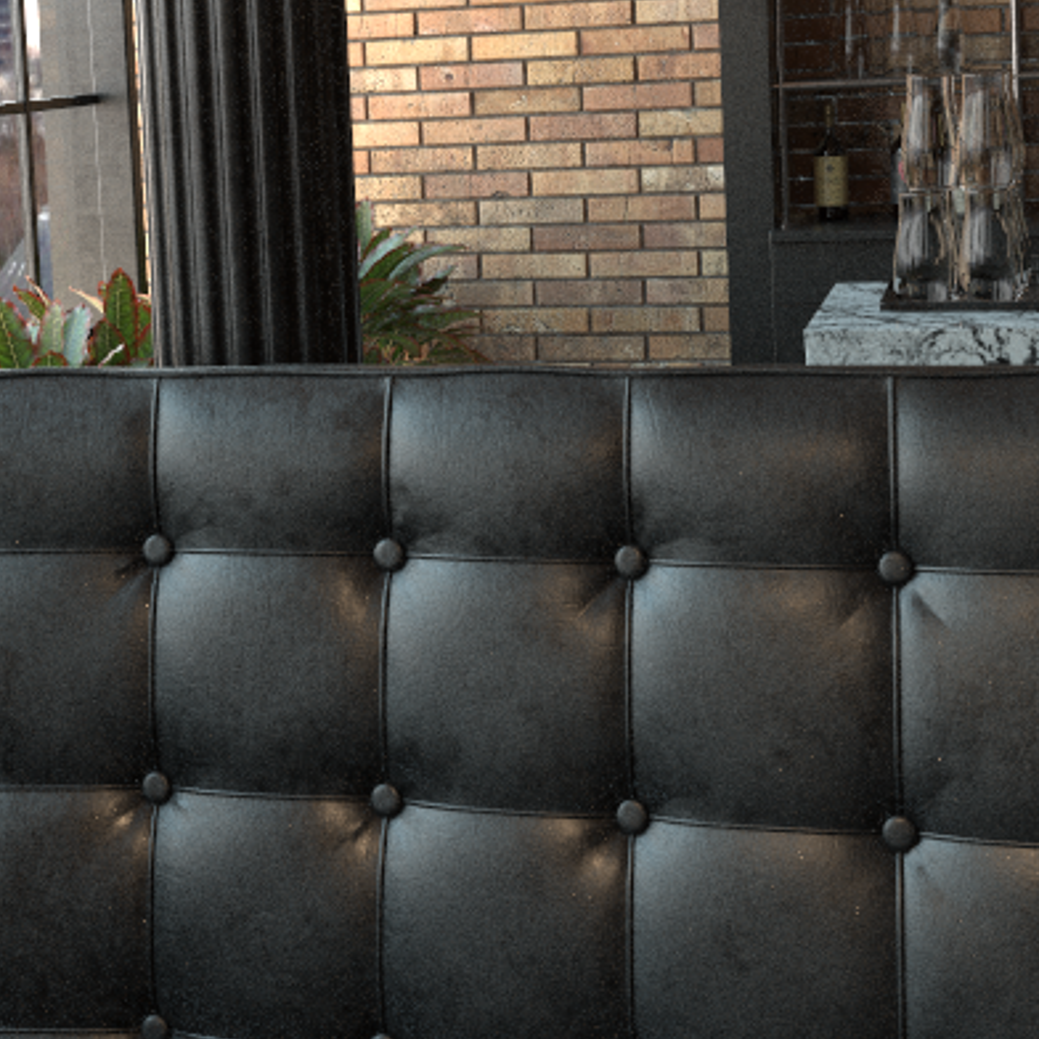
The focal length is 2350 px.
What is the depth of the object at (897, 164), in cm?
598.9
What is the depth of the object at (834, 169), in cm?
608.4
